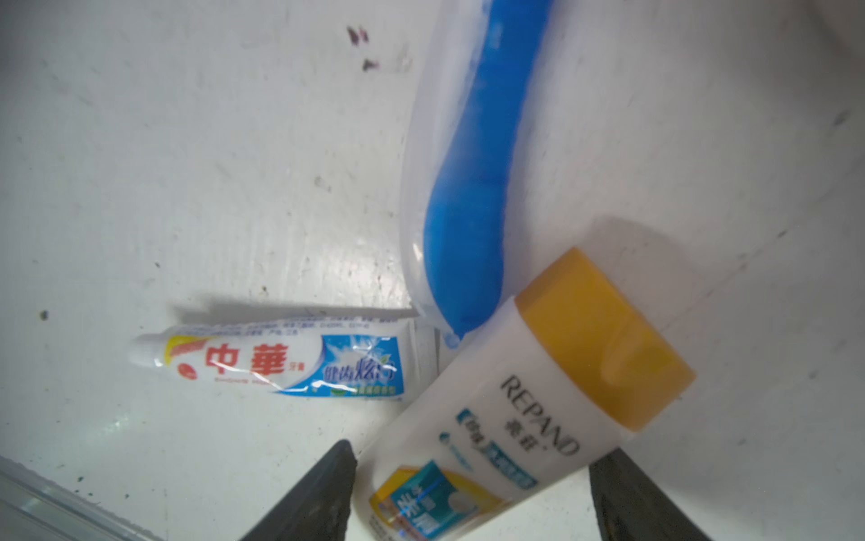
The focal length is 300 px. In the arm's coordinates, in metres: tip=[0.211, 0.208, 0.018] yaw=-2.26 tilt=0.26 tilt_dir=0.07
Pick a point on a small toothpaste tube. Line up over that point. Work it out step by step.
Small toothpaste tube: pixel (280, 366)
Spot straight below the gripper: (458, 455)
Gap right in the image ≈ -0.057 m
Gap up in the image ≈ 0.025 m
Image right, in the arm's axes = (cos(yaw), sin(yaw)) = (cos(-2.26), sin(-2.26)) = (-0.636, -0.772)
Image up, in the arm's axes = (-sin(yaw), cos(yaw)) = (0.772, -0.636)
Move = gap right * image right + gap up * image up = -0.057 * (-0.636, -0.772) + 0.025 * (0.772, -0.636) = (0.056, 0.028) m
Target = tip + move = (0.211, 0.208) + (0.056, 0.028) = (0.267, 0.236) m
Length of the move = sqrt(0.056^2 + 0.028^2) = 0.063 m
Lined up to begin with (within 0.02 m)? 0.063 >= 0.02, so no
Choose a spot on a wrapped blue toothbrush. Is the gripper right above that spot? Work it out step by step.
Wrapped blue toothbrush: pixel (471, 188)
Spot straight below the gripper: (458, 455)
Gap right in the image ≈ 0.003 m
Gap up in the image ≈ 0.075 m
Image right, in the arm's axes = (cos(yaw), sin(yaw)) = (cos(-2.26), sin(-2.26)) = (-0.636, -0.772)
Image up, in the arm's axes = (-sin(yaw), cos(yaw)) = (0.772, -0.636)
Move = gap right * image right + gap up * image up = 0.003 * (-0.636, -0.772) + 0.075 * (0.772, -0.636) = (0.056, -0.050) m
Target = tip + move = (0.211, 0.208) + (0.056, -0.050) = (0.267, 0.158) m
Length of the move = sqrt(0.056^2 + (-0.050)^2) = 0.075 m
Lined up (within 0.02 m)? 0.075 >= 0.02, so no
